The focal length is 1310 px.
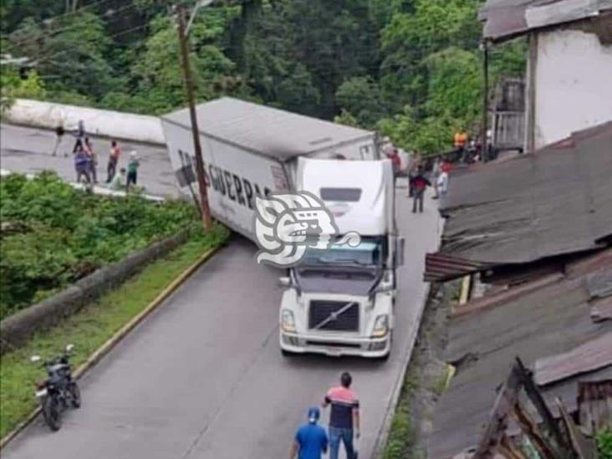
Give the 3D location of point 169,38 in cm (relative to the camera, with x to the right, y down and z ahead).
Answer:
(-426, -594, 4084)

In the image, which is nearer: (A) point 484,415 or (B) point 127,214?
(A) point 484,415

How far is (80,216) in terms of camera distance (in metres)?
33.4

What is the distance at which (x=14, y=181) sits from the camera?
3553 centimetres

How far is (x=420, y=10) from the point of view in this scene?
1890 inches

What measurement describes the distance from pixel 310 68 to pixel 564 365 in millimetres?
42881

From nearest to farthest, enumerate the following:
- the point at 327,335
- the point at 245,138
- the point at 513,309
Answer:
the point at 513,309, the point at 327,335, the point at 245,138

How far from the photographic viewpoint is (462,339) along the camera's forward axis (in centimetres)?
1153

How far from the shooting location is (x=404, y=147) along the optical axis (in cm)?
4178

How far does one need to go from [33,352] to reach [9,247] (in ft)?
27.3

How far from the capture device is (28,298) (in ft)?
94.4

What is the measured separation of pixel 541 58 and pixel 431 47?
3147 centimetres

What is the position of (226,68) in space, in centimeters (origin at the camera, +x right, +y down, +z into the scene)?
(-281, -565, 4609)

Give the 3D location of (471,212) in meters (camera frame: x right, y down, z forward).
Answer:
(1.86, -0.19, 14.71)

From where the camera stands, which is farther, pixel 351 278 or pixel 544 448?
pixel 351 278

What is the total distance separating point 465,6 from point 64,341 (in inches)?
1137

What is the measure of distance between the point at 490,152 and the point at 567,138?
479 inches

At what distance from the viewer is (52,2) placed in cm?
4122

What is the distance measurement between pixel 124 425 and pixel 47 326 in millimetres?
5538

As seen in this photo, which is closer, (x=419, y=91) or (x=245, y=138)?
(x=245, y=138)

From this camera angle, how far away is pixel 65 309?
24.9 m

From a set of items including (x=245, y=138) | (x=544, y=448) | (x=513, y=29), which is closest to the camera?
(x=544, y=448)

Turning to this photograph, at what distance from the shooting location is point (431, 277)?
13133 millimetres
